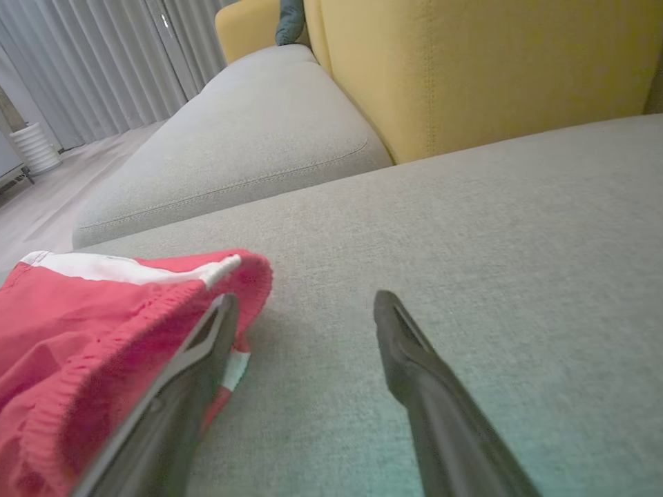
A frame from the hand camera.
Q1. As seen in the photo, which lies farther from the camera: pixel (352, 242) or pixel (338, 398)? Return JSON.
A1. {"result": "pixel (352, 242)"}

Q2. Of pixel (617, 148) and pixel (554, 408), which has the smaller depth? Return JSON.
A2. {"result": "pixel (554, 408)"}

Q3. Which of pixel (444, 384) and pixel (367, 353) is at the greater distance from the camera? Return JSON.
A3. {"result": "pixel (367, 353)"}

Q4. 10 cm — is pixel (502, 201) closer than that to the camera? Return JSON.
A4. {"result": false}

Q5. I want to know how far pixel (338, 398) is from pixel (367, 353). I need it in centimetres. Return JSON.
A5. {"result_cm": 2.5}

